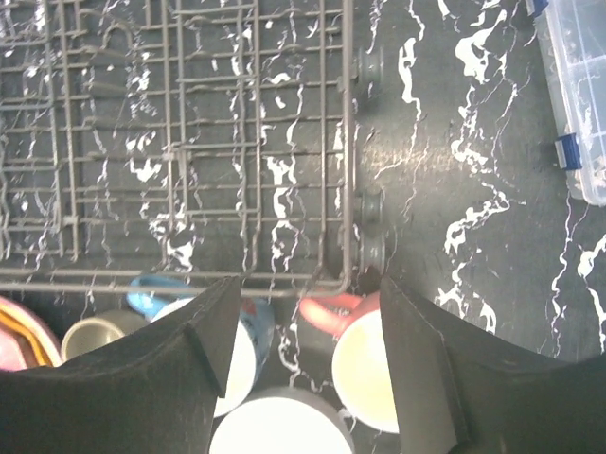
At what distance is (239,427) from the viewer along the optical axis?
1.049ft

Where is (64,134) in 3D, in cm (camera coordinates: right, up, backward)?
(-23.0, 8.9, -40.1)

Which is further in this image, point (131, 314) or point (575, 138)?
point (131, 314)

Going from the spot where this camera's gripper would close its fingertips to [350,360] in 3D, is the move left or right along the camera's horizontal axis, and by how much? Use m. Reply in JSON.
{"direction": "right", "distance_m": 0.034}

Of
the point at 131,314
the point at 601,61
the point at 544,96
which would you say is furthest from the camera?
the point at 131,314

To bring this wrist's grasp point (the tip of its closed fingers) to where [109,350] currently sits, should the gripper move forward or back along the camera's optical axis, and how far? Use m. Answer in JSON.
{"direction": "back", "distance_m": 0.066}

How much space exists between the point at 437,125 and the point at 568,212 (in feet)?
0.42

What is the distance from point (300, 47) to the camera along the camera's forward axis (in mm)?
351

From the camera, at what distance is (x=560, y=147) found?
0.30 meters

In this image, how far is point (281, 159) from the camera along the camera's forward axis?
0.36 metres

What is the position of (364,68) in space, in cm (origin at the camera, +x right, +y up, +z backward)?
(5.2, 13.4, -34.7)

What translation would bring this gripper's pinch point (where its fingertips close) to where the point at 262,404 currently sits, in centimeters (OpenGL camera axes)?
(-2.8, -11.8, -16.6)

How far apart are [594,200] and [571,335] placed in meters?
0.12

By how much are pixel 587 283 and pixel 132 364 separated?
14.48 inches

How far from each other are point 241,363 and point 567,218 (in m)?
0.28

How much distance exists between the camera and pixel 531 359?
6.9 centimetres

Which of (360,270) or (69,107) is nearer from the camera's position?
(360,270)

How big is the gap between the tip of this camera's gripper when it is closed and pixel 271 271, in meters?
0.23

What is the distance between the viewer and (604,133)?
0.28 m

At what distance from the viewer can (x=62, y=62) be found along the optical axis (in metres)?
0.40

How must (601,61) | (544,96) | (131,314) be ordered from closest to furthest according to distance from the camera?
(601,61)
(544,96)
(131,314)

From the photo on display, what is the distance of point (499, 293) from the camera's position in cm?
34.0

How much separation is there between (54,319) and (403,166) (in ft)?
1.22

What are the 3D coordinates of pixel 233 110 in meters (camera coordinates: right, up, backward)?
(-0.062, 0.104, -0.369)

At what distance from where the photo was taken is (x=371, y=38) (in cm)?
34.4

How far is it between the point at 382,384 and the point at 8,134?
42.0cm
